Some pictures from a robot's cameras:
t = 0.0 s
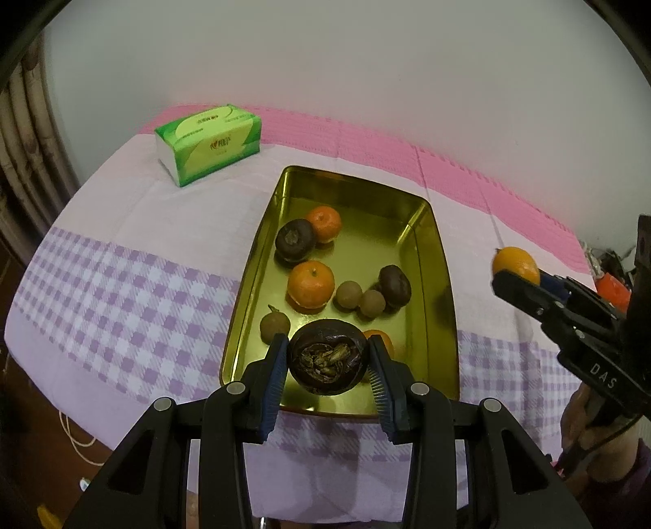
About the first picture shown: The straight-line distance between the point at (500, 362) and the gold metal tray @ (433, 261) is 152 millimeters.
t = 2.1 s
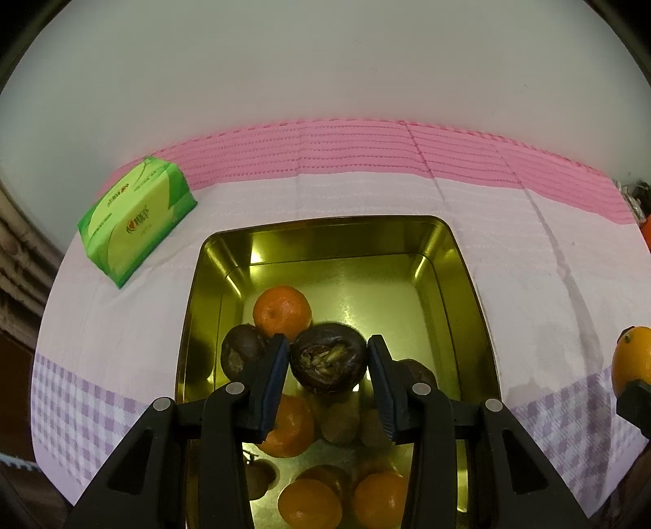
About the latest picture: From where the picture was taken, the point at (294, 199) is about 243 millimeters away.
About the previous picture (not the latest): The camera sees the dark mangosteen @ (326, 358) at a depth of 104 millimeters.
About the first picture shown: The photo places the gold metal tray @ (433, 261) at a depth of 244 millimeters.
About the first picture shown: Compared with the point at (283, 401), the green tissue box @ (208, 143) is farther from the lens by 80 millimeters.
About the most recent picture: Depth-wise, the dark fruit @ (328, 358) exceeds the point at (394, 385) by 24 millimeters.
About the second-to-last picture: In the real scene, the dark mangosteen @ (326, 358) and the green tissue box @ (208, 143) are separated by 292 millimeters, point to point.
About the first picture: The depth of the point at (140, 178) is 267 millimeters.
